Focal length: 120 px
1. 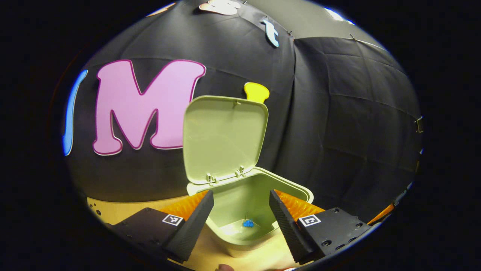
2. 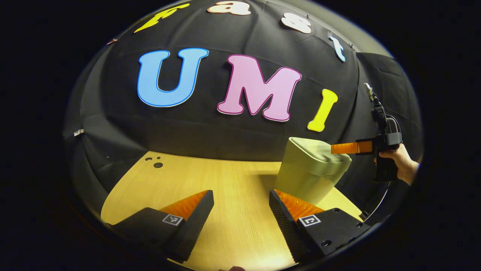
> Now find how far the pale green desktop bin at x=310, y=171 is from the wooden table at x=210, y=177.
About 41.3 centimeters apart.
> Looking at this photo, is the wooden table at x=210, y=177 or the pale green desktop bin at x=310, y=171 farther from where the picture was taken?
The wooden table is the more distant one.
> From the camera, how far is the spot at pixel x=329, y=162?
I'd estimate 25.1 centimeters.
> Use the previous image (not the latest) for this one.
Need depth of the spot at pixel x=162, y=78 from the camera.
The camera is 24.3 centimeters from the spot at pixel x=162, y=78.
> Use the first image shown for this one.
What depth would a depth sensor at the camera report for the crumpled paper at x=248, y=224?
I'd say 38.9 centimeters.
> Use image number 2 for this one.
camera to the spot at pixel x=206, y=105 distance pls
Its depth is about 47.2 centimeters.
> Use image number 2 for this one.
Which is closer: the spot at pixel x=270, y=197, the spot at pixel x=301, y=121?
Pretty sure it's the spot at pixel x=270, y=197.
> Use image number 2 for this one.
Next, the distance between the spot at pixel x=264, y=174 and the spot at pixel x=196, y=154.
My estimate is 38.1 centimeters.
